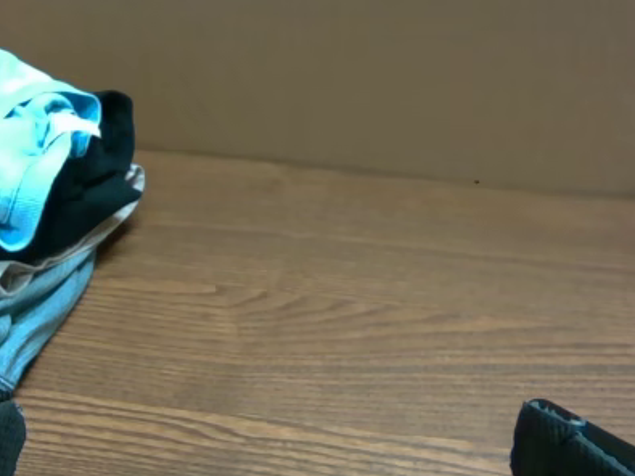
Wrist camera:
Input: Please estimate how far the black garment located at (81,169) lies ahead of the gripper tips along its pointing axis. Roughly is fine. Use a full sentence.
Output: Projected onto the approach axis, the distance from the fingertips to the black garment located at (81,169) comes to 0.27 m.
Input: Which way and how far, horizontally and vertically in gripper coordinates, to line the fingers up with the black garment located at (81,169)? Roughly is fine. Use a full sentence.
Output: Aligning the claw with the black garment located at (81,169) in the gripper's own frame takes 0.13 m left and 0.05 m down.
